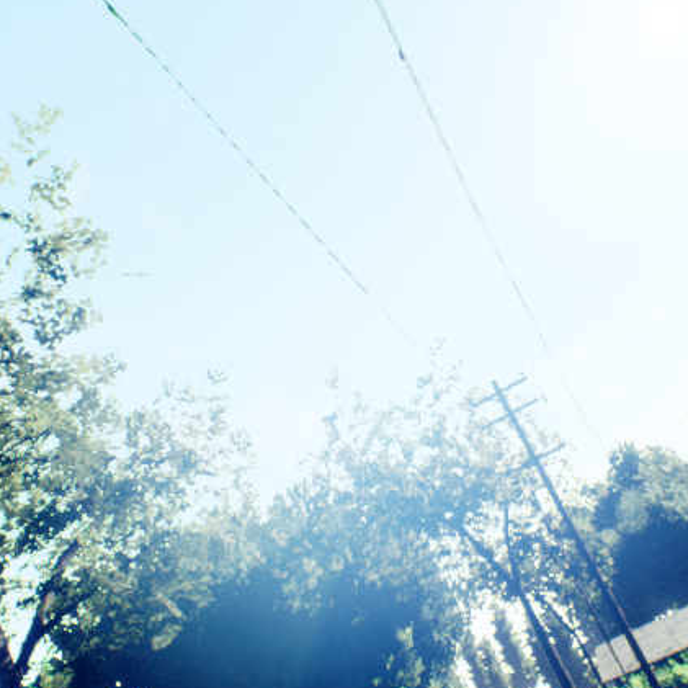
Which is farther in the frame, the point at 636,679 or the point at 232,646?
the point at 232,646

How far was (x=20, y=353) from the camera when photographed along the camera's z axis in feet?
54.2

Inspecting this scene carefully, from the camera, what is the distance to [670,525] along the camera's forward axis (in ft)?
187

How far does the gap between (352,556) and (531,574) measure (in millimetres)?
21585

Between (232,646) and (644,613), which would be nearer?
(232,646)

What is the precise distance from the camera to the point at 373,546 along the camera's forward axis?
60.1m

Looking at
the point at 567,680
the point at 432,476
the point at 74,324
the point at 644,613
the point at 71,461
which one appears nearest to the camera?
the point at 71,461

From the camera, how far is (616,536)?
67.7 metres

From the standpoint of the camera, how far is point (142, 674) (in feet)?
191

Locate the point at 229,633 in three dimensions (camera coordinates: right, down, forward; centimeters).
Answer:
(-1255, 3334, 6175)

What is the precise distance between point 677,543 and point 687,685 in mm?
41735

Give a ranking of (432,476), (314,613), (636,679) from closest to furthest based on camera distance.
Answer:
(636,679), (432,476), (314,613)

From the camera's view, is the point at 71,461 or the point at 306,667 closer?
the point at 71,461

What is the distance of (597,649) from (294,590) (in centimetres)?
3085

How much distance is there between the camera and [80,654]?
2456 inches

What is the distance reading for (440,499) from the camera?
37622mm

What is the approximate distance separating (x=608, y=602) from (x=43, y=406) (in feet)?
49.3

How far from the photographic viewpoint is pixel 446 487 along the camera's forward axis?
3864 centimetres

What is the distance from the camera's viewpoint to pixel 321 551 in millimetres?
63533

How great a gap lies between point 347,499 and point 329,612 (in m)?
17.3

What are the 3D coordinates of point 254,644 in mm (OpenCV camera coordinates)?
(-10029, 35607, 63090)

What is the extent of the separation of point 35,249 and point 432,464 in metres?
31.6

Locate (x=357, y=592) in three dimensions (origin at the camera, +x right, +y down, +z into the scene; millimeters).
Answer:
(1915, 27885, 58409)
